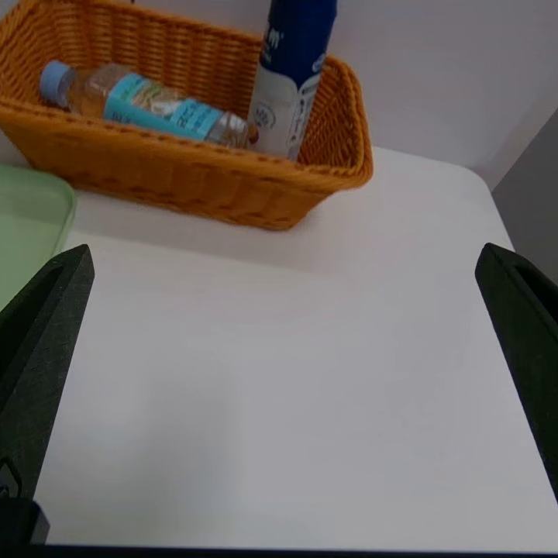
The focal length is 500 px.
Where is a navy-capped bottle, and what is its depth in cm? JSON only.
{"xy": [278, 101], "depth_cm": 38.1}
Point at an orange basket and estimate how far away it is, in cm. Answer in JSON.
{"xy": [240, 187], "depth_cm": 37.3}
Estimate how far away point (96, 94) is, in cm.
39.2
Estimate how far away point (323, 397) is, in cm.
33.3
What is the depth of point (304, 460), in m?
0.302
